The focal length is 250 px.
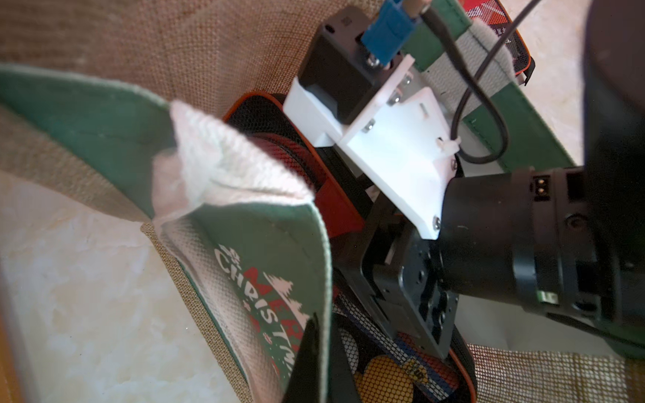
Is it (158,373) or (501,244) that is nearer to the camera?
(501,244)

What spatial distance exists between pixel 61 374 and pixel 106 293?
0.224 ft

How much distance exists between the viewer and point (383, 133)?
100mm

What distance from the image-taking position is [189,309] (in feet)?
0.824

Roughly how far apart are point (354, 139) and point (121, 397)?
1.009 ft

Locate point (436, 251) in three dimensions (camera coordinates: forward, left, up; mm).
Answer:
(125, -57, -23)

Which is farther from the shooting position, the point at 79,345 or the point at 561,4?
the point at 561,4

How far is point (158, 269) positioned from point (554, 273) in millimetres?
303

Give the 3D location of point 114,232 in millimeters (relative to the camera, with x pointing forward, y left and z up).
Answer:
(255, 211, -29)

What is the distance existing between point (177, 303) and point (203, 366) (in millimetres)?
63

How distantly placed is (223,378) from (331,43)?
291 millimetres

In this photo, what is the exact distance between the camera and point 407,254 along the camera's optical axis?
115mm

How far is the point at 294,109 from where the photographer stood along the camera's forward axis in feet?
0.324

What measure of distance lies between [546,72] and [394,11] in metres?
0.502

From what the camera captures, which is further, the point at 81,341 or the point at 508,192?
the point at 81,341

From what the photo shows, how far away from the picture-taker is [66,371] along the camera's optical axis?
0.231m

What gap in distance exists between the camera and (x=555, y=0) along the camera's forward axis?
43.2 centimetres

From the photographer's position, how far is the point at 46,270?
239 millimetres

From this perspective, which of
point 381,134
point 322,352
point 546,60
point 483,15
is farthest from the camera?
point 546,60

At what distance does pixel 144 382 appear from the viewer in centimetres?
24.1

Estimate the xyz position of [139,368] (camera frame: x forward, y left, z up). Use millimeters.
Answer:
(241, 172, -147)

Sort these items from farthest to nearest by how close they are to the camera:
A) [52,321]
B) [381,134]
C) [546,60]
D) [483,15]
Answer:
[546,60]
[483,15]
[52,321]
[381,134]

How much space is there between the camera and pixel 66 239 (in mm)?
246
